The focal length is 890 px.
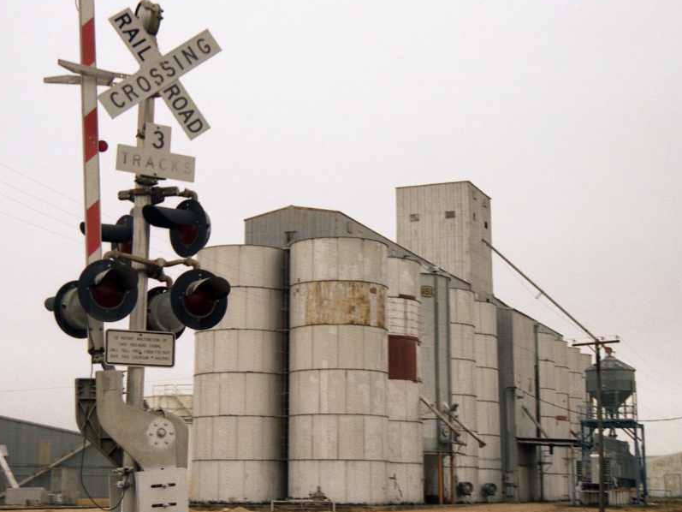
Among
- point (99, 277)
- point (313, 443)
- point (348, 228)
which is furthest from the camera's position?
point (348, 228)

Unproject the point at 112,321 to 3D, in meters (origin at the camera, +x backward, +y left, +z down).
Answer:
(-8.08, 2.10, 0.60)

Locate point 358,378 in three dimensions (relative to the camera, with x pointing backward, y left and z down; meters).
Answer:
(-40.05, -0.81, 5.55)

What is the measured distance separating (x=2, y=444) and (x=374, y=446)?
2035cm

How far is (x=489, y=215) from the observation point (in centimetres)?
6532

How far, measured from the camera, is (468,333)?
53.4m

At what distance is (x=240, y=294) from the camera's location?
4203 cm

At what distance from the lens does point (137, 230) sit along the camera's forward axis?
8710mm

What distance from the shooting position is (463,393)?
52.1 metres

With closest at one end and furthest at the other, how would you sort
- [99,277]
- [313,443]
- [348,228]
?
[99,277]
[313,443]
[348,228]

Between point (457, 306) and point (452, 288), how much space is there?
3.66ft

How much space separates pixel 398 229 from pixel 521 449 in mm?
17438

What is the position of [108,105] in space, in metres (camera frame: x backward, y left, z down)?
(-8.21, 2.17, -1.40)

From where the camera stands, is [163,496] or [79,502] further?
[79,502]

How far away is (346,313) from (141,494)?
32.8 meters

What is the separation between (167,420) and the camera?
327 inches

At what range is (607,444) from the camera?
182ft

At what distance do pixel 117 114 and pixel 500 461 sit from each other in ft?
168

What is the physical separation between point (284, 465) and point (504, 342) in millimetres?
23747

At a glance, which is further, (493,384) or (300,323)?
(493,384)

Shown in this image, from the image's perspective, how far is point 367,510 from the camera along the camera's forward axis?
38.0m

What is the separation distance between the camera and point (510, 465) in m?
56.8

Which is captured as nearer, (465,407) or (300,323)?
(300,323)
